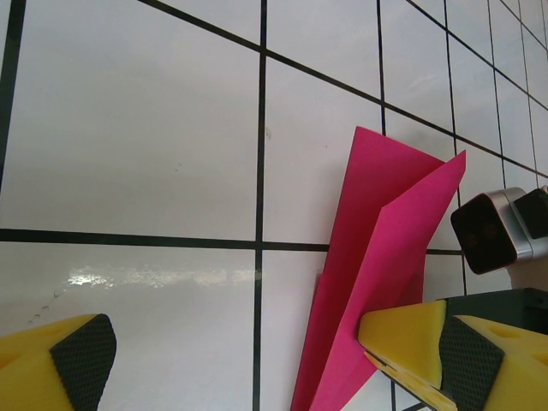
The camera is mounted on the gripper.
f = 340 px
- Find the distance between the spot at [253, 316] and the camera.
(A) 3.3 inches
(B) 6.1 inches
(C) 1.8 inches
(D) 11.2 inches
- B
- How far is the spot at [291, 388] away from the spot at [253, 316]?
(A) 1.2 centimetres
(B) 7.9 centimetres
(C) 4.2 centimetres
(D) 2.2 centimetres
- C
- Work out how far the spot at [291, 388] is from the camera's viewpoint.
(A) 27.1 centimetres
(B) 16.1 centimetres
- B
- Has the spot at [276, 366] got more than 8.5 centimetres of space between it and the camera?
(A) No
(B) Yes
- B
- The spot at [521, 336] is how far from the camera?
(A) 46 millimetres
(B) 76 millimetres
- B
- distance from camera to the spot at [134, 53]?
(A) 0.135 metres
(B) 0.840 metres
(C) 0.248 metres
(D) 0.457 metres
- A
